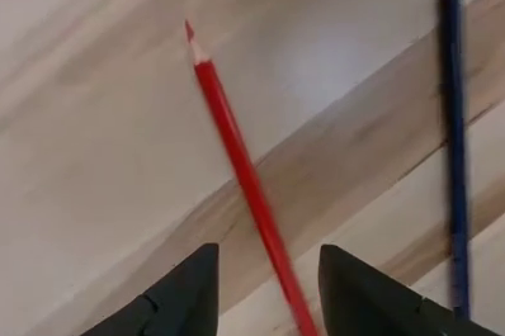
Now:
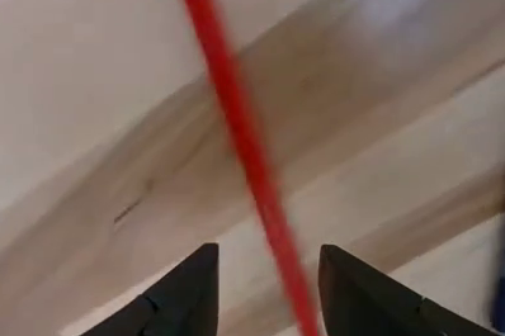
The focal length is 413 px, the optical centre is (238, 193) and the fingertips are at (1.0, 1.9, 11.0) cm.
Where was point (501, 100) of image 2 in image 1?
[429, 181]
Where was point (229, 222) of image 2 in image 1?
[254, 283]
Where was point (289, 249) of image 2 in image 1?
[300, 299]
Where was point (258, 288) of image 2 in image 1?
[278, 335]
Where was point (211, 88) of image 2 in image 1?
[238, 186]
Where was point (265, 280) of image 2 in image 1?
[283, 327]
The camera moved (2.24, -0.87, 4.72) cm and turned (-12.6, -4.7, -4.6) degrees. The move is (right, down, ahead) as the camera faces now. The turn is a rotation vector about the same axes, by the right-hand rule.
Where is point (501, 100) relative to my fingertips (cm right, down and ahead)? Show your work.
Match in image 1: (429, 181)
Lens distortion: small
With the camera's turn undone = (429, 181) rotated by (12.6, 4.7, 4.6) degrees = (482, 104)
Shift in x = 482 - 501 = -19 px
Pixels from centre = 482 - 238 = 244 px
Depth = (focal length * move right - pixels from centre * move ahead) / shift = (413 * 2.24 - 244 * 4.72) / (-19) = (925.12 - 1151.68) / (-19) = -226.56 / (-19) = 11.9 cm
Right of the camera = (x - centre x) * depth / focal length = (501 - 238) * 11.9 / 413 = 7.6 cm
Down from the camera = (y - centre y) * depth / focal length = (100 - 193) * 11.9 / 413 = -2.7 cm
From the fingertips = (right, down, depth) - fingertips = (7.6, -2.7, 11.9) - (1.0, 1.9, 11.0) = (6.6, -4.6, 0.9) cm
Between the fingers? no
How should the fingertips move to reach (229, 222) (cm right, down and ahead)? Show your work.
Match in image 1: (254, 283)
Lens distortion: small
With the camera's turn undone = (254, 283) rotated by (12.6, 4.7, 4.6) degrees = (284, 193)
Shift in x = 284 - 229 = 55 px
Pixels from centre = 284 - 238 = 46 px
Depth = (focal length * move right - pixels from centre * move ahead) / shift = (413 * 2.24 - 46 * 4.72) / 55 = (925.12 - 217.12) / 55 = 708 / 55 = 12.9 cm
Right of the camera = (x - centre x) * depth / focal length = (229 - 238) * 12.9 / 413 = -0.3 cm
Down from the camera = (y - centre y) * depth / focal length = (222 - 193) * 12.9 / 413 = 0.9 cm
From the fingertips = (right, down, depth) - fingertips = (-0.3, 0.9, 12.9) - (1.0, 1.9, 11.0) = (-1.3, -1.0, 1.9) cm
Between the fingers? no
